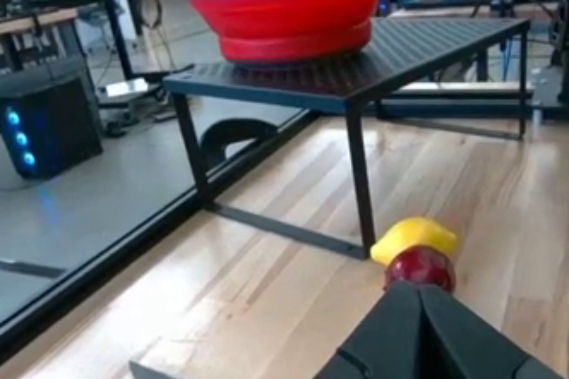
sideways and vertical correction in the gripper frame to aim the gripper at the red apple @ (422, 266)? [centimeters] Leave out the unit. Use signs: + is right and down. [2.6, 9.9]
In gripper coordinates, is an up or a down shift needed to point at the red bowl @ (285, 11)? up
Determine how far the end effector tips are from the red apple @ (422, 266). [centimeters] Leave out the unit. 26.3
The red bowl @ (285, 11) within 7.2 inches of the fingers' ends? No
